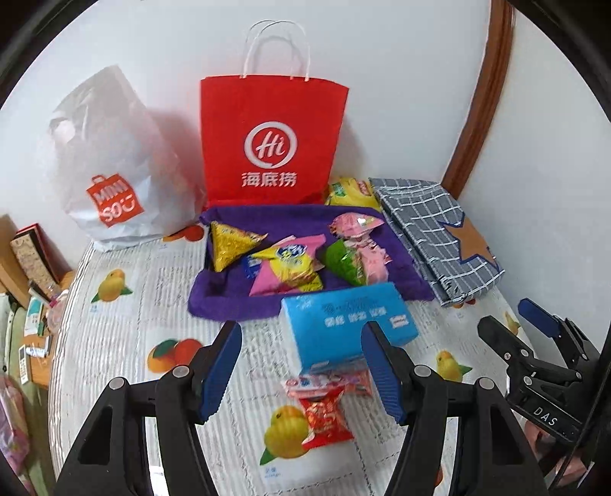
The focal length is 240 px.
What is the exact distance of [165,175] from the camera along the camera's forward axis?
1.004 ft

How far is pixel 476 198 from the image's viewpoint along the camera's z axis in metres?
0.544

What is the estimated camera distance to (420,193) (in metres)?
0.518

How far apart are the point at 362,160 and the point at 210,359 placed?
56.2 centimetres

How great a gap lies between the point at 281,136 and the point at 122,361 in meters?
0.404

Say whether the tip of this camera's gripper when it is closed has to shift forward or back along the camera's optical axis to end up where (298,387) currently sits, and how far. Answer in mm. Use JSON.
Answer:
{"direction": "forward", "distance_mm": 89}

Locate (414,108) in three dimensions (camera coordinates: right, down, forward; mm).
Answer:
(277, -383, 430)

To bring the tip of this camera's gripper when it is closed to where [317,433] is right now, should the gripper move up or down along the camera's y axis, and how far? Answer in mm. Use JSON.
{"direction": "down", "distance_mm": 138}

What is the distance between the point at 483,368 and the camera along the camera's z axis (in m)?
0.272

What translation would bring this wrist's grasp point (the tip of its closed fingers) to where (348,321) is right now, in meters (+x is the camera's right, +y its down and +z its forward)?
(0.052, 0.027, 0.120)

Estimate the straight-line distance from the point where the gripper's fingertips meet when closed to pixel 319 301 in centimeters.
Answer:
13.5

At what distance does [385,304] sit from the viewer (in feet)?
0.895

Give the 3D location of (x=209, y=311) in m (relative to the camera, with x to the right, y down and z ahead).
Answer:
(-0.117, 0.058, 0.279)

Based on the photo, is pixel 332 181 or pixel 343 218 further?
pixel 332 181

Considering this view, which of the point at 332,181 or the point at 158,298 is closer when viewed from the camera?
the point at 158,298

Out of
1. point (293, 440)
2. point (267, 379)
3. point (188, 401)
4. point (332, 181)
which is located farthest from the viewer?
point (332, 181)

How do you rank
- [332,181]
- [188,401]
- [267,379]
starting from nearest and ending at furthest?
[188,401] < [267,379] < [332,181]

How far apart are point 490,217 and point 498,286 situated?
200 mm

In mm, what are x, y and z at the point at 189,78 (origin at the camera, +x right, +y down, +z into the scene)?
(-201, -336, 284)

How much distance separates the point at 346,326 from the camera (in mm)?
246

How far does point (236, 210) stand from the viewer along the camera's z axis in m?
0.410

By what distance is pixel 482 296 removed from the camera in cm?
38.6

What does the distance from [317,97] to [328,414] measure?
418 mm

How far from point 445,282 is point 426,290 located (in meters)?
0.037

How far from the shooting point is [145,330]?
0.258m

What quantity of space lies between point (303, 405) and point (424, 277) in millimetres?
304

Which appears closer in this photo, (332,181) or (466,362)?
(466,362)
